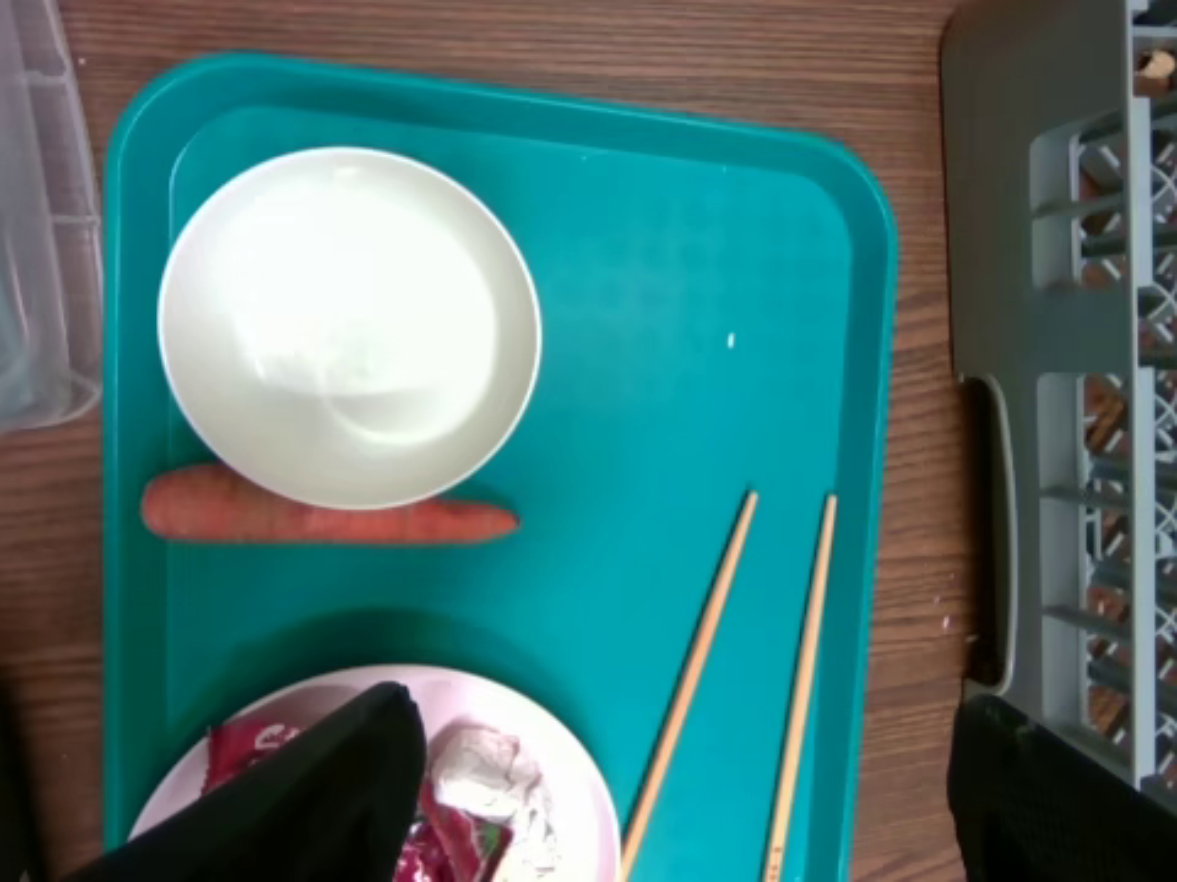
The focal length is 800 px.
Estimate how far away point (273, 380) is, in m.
0.284
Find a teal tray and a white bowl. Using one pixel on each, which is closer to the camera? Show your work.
Teal tray: pixel (700, 229), depth: about 33.9 cm
White bowl: pixel (351, 305), depth: about 29.6 cm
Compare the depths: 29.6 < 33.9
Closer: white bowl
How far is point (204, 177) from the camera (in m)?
0.286
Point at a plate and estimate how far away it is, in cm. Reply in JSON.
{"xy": [459, 699], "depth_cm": 31.4}
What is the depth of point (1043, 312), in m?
0.327
